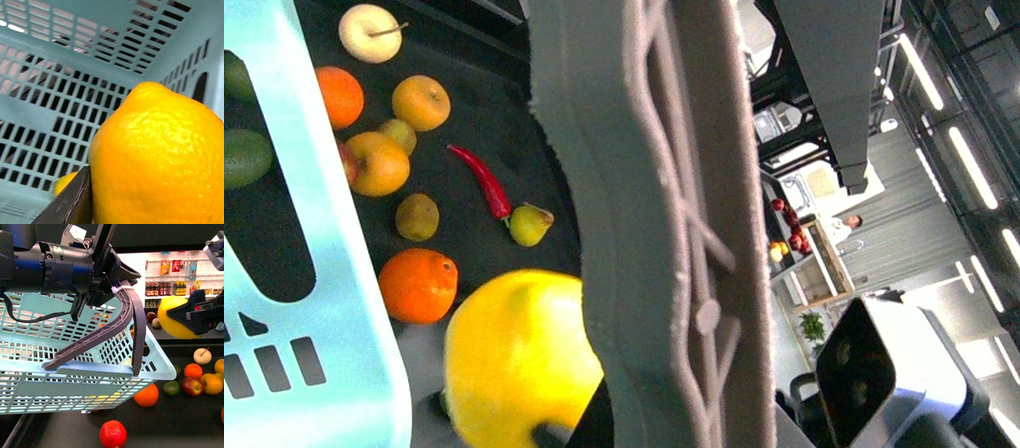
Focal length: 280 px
1. Find the distance between the lemon at (175, 188) and the camera. In cm, please.
~7.5 cm
2. Estimate the real-world distance between point (58, 78) and the lemon at (175, 188). In cm, please.
~35.0 cm
3. Compute the depth of point (159, 118) in camera coordinates. In cm, please.
~8.5 cm
4. Camera-to-point (49, 217) range (cm)?
~7.3 cm
5. Say the depth of point (18, 143). In cm, please.
~37.3 cm
6. Is point (172, 190) nearer to the point the photo was taken from than point (66, 158)? Reply YES or NO.
YES
7. How far into the scene is point (14, 89), counting from the camera (cm)?
~39.4 cm
